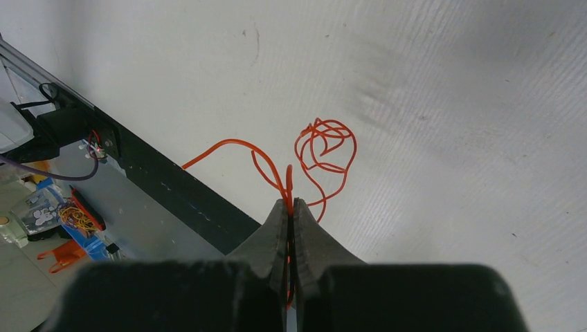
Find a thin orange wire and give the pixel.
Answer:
(325,148)

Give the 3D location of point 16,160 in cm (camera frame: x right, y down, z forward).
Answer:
(-44.9, -1.3, 48.0)

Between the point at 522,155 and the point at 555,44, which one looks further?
the point at 522,155

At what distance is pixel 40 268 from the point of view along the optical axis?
2.302 metres

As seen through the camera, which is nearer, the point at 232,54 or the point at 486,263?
the point at 486,263

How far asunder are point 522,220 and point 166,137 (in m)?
0.424

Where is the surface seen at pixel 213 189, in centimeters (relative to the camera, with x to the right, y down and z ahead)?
(-11.6, 3.0, 43.2)

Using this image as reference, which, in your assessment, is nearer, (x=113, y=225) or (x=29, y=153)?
(x=29, y=153)

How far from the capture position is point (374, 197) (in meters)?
0.285

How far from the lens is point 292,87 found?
0.277m

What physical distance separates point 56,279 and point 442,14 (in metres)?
3.018

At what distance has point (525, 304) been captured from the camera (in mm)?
251

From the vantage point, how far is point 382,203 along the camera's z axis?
28.3cm

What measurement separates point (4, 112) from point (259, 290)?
0.639 m

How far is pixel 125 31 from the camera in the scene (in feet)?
1.215

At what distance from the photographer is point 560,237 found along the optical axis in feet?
0.697

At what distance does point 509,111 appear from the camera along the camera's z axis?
19.3 centimetres

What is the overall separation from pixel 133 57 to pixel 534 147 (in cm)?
43.7
